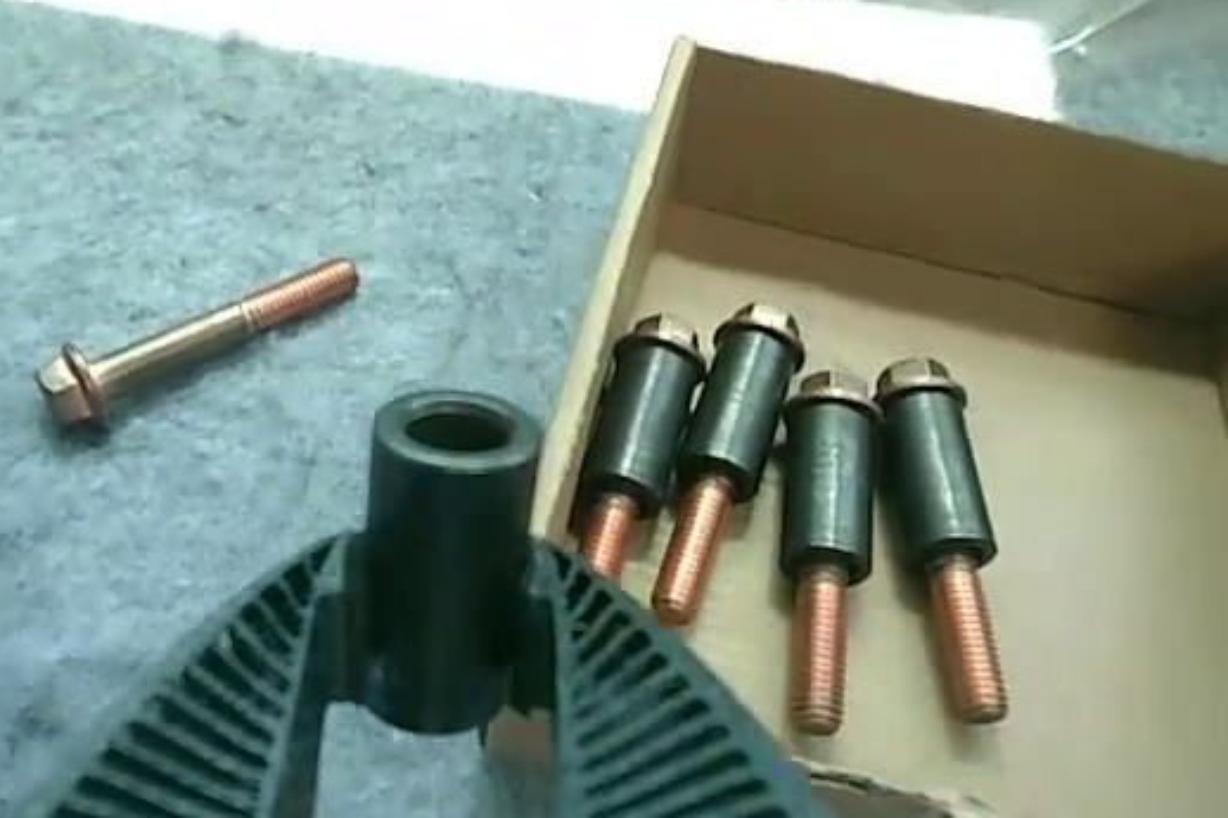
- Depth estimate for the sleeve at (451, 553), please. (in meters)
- 0.116 m
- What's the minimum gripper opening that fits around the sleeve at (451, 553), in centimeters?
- 1.8 cm
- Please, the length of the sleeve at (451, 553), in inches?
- 1.6 in
